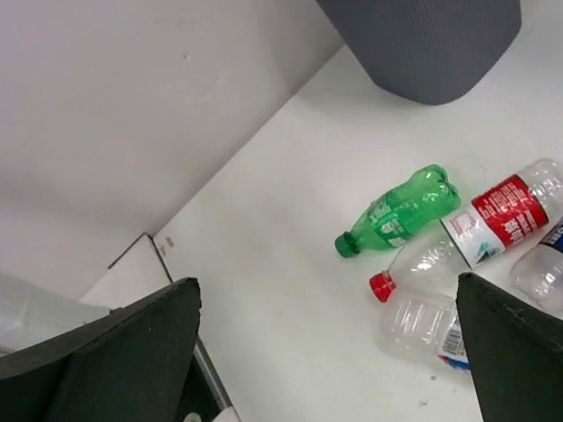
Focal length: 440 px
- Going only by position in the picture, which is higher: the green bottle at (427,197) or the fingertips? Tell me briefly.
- In the picture, the green bottle at (427,197) appears higher than the fingertips.
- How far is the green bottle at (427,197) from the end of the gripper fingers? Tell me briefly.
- Around 36.1cm, I'd say.
